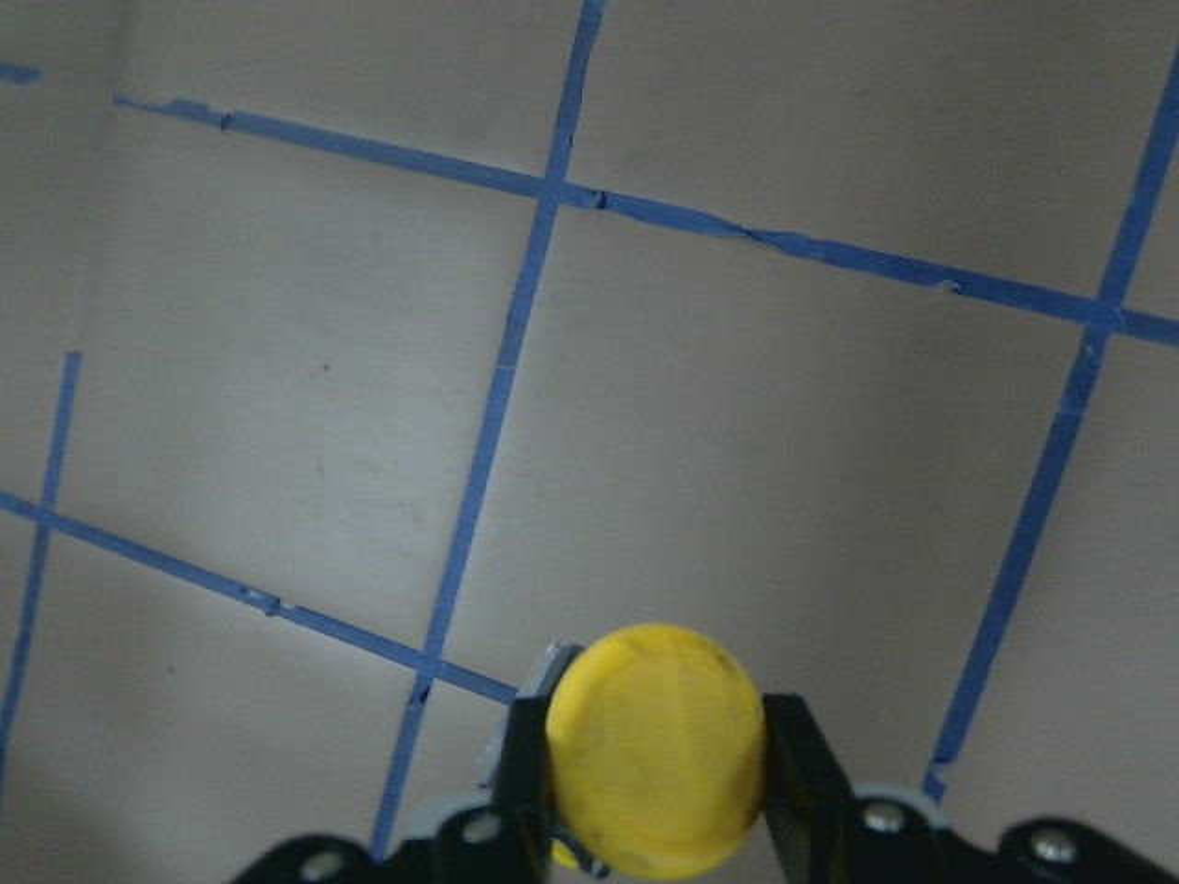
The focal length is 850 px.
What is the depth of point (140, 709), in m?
0.480
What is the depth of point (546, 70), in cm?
39.0
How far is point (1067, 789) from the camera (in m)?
0.358
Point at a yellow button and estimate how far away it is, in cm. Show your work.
Pixel: (656, 719)
Endpoints: (549, 752), (763, 752)
Apparent span = 763 - 549 = 214 px
Real span ≈ 3.6 cm
Distance = focal length · real span / apparent span = 850 · 3.6 / 214 = 14.3 cm
